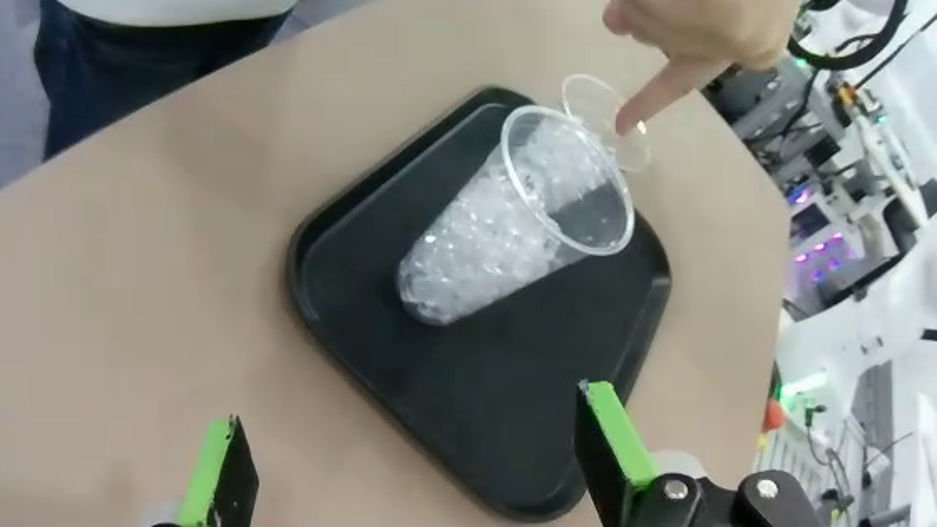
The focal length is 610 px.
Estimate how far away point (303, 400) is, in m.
0.337
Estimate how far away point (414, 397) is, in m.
0.373
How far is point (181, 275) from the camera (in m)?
0.340
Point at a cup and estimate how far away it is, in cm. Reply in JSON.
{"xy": [574, 214], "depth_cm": 35.3}
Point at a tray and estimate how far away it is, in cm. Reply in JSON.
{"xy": [481, 387], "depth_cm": 40.1}
